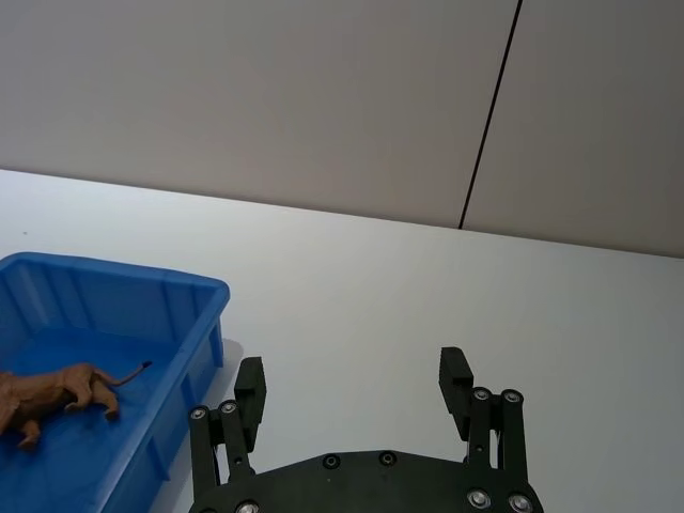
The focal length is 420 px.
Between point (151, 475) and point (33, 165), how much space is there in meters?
0.554

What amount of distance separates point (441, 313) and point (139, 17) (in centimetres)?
46.7

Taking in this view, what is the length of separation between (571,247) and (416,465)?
0.517m

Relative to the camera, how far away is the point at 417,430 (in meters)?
0.308

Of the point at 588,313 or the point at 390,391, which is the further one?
the point at 588,313

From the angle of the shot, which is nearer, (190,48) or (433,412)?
(433,412)

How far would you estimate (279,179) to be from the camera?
1.855 ft

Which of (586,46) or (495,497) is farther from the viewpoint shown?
(586,46)

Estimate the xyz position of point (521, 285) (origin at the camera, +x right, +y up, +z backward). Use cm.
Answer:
(20.0, -3.2, -46.3)

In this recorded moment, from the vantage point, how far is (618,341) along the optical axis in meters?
0.402

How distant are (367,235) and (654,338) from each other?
0.317 meters

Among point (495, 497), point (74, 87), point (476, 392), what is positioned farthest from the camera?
point (74, 87)

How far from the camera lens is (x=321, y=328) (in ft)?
1.270

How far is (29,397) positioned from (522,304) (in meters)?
0.429

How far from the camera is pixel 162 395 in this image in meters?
0.237

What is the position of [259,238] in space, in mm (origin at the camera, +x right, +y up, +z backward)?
(-96, 22, -501)

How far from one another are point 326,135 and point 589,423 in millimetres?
402

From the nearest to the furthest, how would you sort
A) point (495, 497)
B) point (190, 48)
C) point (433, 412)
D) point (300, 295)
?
point (495, 497), point (433, 412), point (300, 295), point (190, 48)

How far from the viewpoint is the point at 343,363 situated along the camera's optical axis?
355 mm

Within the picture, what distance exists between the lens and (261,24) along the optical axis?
1.507ft

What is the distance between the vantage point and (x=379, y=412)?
0.319m

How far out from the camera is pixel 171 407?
0.258 meters

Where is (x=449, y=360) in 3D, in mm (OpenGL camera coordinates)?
(43, -41, -166)
